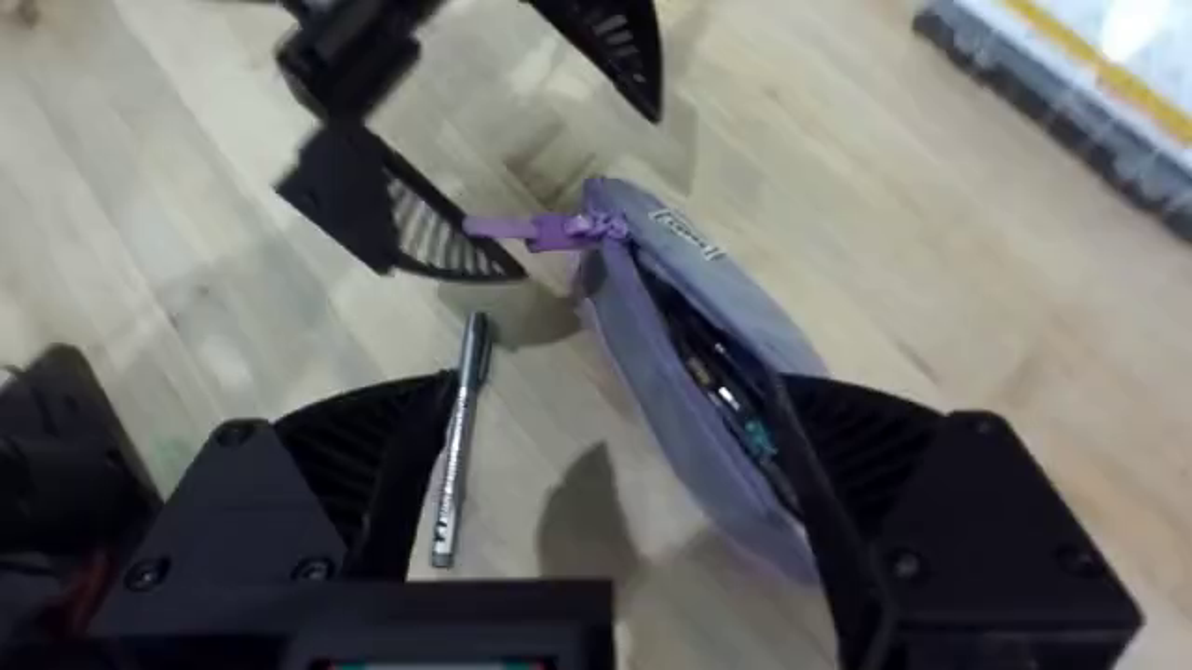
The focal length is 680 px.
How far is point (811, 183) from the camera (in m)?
0.393
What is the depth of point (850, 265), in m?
0.378
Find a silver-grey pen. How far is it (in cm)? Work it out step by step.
Pixel: (477, 334)
Edges: (438, 567), (482, 314)
Span in pixels = sqrt((482 - 438)^2 + (567 - 314)^2) = 257 px
True span: about 14.2 cm
Depth = focal length * true span / span in pixels = 680 * 14.2 / 257 = 37.6 cm
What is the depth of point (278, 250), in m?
0.447
